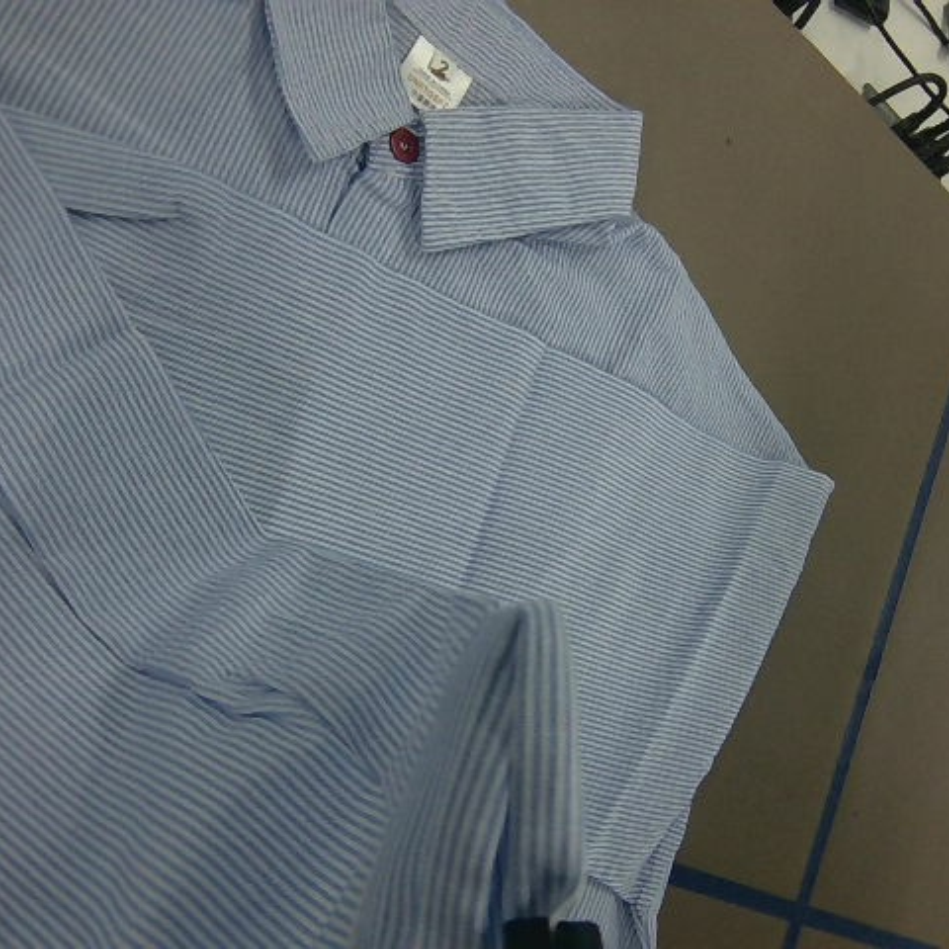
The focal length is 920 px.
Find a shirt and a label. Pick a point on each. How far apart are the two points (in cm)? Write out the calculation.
Shirt: at (439, 364), depth ~ 35.4 cm
Label: at (435, 84), depth ~ 35.3 cm
Difference across the image ~ 10.8 cm
Depth difference = 35.4 - 35.3 = 0.1 cm
Total distance = sqrt(difference across the image**2 + depth difference**2) = sqrt(10.8**2 + 0.1**2) = 10.8 cm
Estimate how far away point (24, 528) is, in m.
0.274
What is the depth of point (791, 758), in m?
0.466
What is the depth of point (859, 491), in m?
0.491
